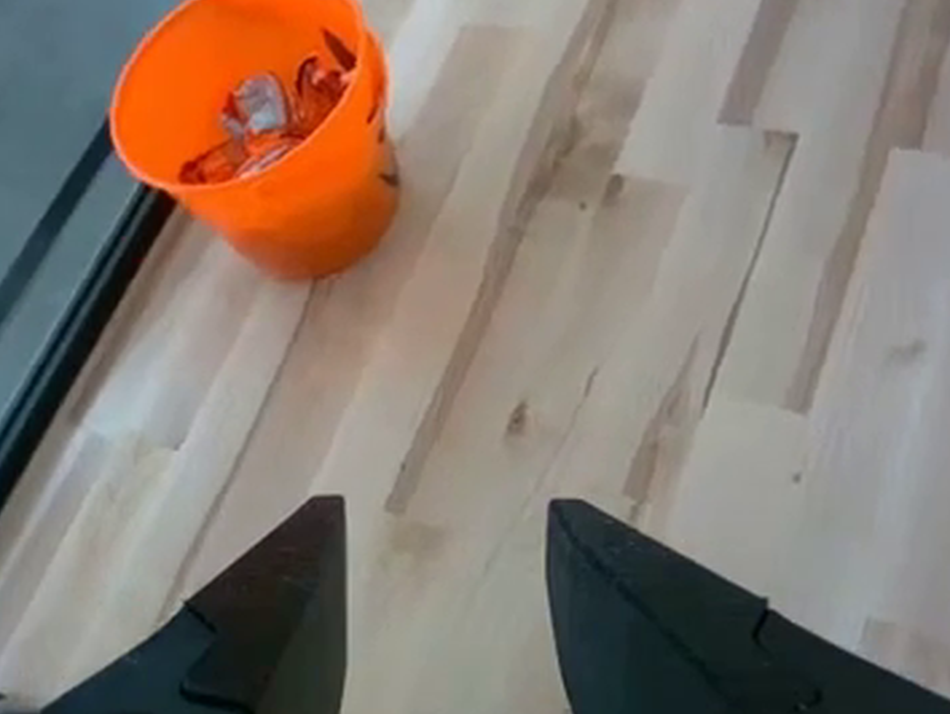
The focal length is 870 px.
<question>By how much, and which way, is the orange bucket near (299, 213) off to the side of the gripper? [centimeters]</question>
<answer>Should be 4.8 centimeters to the left.</answer>
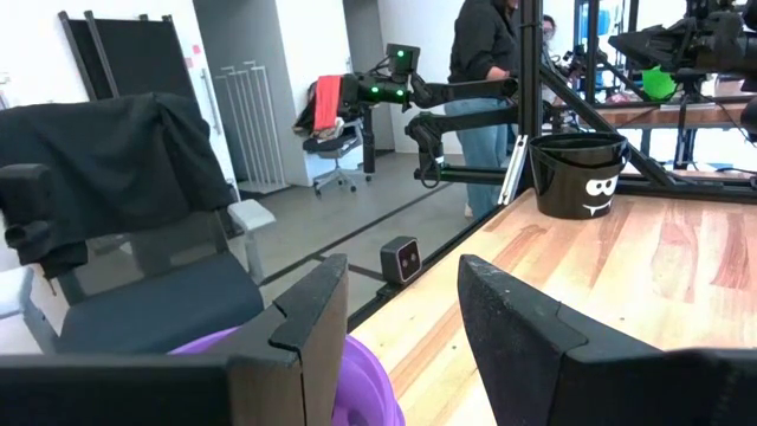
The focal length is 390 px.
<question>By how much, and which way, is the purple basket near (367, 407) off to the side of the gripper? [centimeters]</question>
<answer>Should be 1.5 centimeters to the left.</answer>
